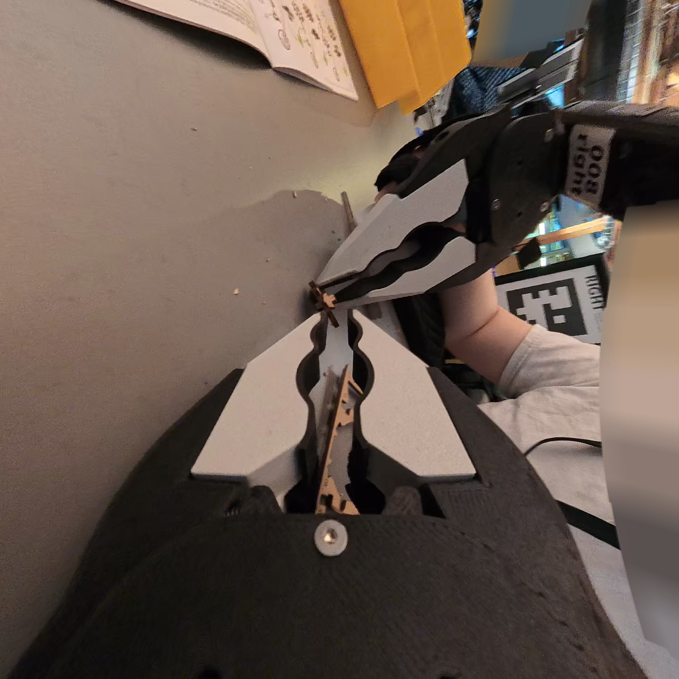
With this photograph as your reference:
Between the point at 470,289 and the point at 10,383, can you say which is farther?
the point at 470,289

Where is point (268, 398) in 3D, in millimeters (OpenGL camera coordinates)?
(-21, -17, -84)

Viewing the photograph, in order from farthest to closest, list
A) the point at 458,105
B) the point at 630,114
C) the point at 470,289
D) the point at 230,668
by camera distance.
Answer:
the point at 458,105 → the point at 470,289 → the point at 630,114 → the point at 230,668

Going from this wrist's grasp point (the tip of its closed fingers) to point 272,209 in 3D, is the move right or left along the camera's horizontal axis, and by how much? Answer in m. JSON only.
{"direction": "left", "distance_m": 0.035}

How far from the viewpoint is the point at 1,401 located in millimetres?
62

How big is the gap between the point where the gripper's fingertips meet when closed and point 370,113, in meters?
0.293

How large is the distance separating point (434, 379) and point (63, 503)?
0.102 metres

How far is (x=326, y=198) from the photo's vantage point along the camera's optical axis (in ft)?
0.667

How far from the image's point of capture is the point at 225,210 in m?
0.123

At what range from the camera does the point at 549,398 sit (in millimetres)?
359

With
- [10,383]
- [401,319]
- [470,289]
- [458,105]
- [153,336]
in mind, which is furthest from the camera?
[458,105]

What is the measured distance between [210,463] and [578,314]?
0.891 meters

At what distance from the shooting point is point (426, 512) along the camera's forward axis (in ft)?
0.203

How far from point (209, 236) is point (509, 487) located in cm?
12.7

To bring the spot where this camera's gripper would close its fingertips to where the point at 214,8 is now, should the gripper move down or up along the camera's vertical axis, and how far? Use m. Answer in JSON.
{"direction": "up", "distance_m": 0.129}

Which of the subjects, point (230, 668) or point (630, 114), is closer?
point (230, 668)

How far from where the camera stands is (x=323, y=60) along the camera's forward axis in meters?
0.227

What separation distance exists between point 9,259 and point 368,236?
0.442 feet

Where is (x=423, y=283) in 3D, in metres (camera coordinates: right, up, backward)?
(0.054, 0.036, -0.182)

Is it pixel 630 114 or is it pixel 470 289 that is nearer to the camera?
pixel 630 114

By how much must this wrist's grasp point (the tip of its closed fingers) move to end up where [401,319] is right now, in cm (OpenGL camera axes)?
(6.5, 0.7, -14.7)

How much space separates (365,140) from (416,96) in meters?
0.094

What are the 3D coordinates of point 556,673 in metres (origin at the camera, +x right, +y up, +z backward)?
(0.028, -0.043, -0.037)

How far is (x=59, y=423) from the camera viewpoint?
0.070 metres

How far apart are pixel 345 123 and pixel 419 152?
92 mm

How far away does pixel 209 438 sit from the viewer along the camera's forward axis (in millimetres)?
72

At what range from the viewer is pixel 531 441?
324mm
